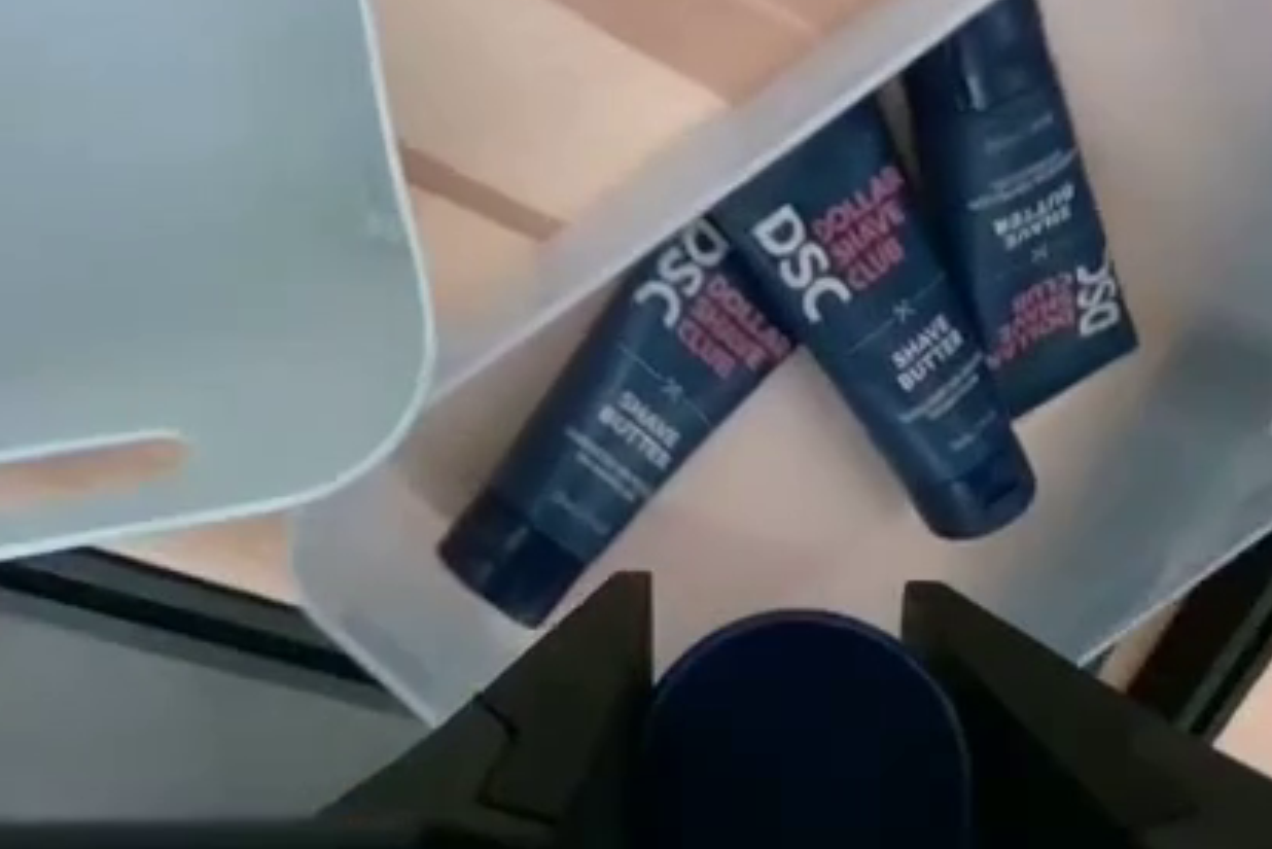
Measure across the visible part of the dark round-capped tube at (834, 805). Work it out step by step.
Real size ≈ 2.6 cm
Endpoints: (634, 805), (974, 805)
Size in pixels = 974 - 634 = 340 px
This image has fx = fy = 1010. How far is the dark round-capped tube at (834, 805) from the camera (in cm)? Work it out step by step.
Depth = focal length × real size / size in pixels = 1010 × 2.6 / 340 = 7.7 cm
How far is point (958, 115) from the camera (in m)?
0.201
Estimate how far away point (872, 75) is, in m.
0.148
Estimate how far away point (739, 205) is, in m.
0.199
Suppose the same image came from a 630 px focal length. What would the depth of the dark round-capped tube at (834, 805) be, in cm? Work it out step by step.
Depth = focal length × real size / size in pixels = 630 × 2.6 / 340 = 4.8 cm
